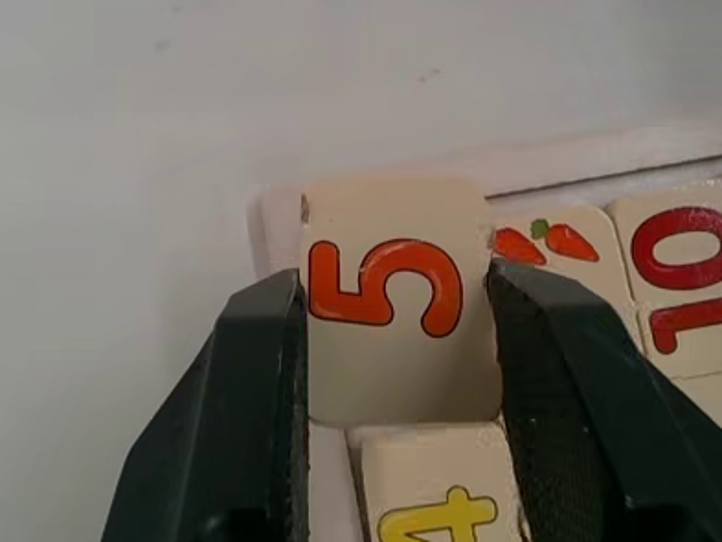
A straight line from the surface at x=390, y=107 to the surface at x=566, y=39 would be 4.0 cm long.
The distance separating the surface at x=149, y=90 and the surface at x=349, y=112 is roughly 4.1 cm.
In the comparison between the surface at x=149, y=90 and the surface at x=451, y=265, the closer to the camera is the surface at x=451, y=265.
